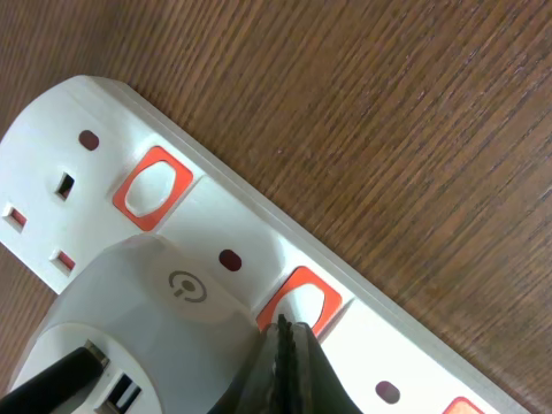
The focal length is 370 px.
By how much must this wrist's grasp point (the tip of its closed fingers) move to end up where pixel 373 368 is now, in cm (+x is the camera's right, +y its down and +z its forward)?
(2.5, 1.0, 0.7)

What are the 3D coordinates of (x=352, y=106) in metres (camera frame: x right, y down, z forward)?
(0.023, -0.030, 0.112)

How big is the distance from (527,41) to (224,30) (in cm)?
8.7

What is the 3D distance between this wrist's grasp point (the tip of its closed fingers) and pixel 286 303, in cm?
1.3

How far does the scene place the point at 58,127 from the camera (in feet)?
0.374

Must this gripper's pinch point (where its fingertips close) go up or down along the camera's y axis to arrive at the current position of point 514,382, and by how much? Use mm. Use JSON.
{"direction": "down", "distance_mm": 20}

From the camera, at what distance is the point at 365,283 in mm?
115

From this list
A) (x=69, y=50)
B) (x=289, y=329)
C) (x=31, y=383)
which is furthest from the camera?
(x=69, y=50)

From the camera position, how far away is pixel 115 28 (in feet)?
0.432

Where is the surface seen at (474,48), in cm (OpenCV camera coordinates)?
(5.4, -4.3, 10.0)

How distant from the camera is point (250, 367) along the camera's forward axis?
0.068 meters

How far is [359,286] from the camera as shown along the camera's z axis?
0.111 meters

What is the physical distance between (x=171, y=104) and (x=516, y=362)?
0.139 meters

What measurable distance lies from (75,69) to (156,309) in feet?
0.352

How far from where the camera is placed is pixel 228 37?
0.395ft

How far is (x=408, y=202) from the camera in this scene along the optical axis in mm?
113

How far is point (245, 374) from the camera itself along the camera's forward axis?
0.066 m

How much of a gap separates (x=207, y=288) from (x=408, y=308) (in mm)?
67

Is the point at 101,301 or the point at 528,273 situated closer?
the point at 101,301

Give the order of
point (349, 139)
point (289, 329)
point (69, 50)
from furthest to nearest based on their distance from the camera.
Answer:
point (69, 50)
point (349, 139)
point (289, 329)

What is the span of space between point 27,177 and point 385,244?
0.117 meters

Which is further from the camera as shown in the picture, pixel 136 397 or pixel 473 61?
pixel 473 61

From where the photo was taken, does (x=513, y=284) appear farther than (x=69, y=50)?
No

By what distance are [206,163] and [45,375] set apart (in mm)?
67

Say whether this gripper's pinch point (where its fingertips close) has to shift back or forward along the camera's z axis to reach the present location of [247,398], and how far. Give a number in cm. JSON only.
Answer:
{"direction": "back", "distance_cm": 3.6}

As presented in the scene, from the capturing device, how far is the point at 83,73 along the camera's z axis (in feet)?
0.456

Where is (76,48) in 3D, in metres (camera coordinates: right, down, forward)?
(-0.074, -0.058, 0.138)
